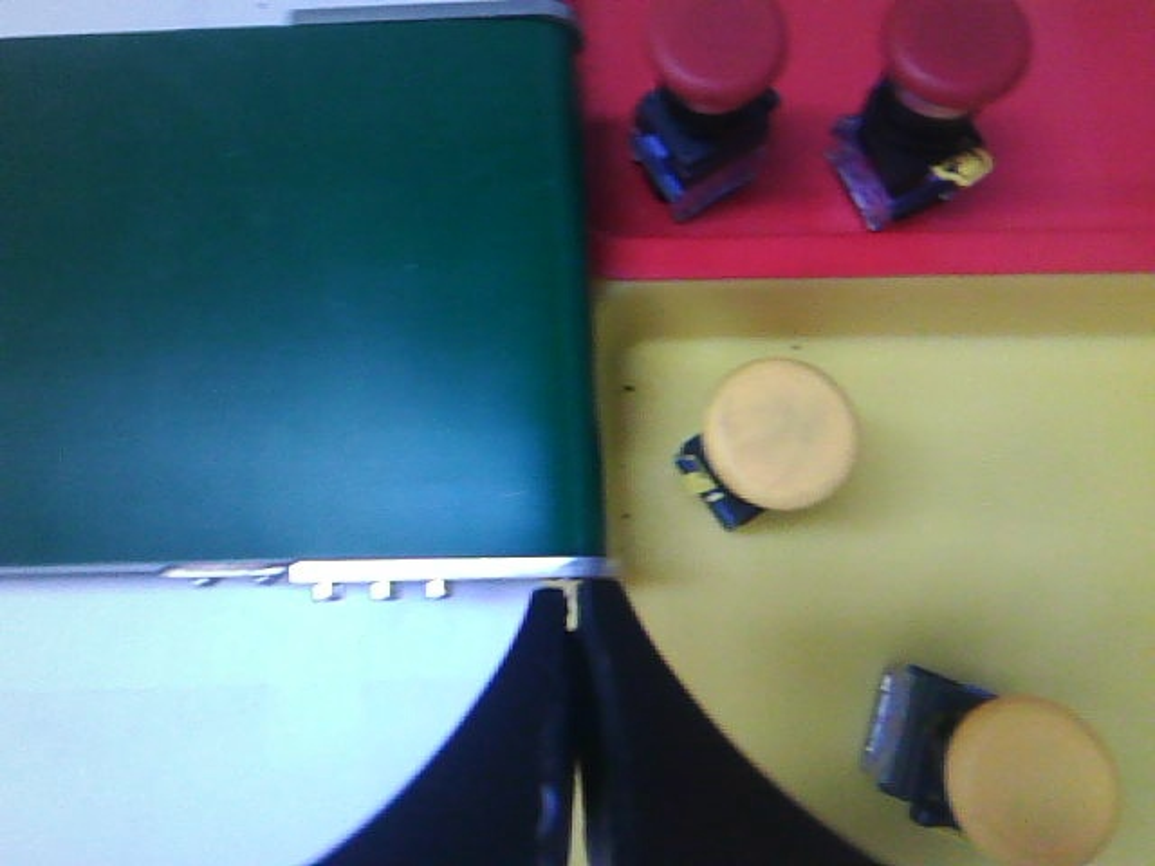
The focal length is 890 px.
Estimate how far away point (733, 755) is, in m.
0.076
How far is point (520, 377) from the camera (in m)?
0.229
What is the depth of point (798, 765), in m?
0.276
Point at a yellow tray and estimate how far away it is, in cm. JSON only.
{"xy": [984, 545], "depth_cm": 28.5}
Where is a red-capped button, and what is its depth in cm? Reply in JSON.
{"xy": [719, 49], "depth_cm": 23.8}
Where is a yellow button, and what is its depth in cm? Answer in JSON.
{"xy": [1033, 783], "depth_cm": 20.5}
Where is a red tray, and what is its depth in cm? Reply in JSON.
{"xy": [1065, 202], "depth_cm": 30.4}
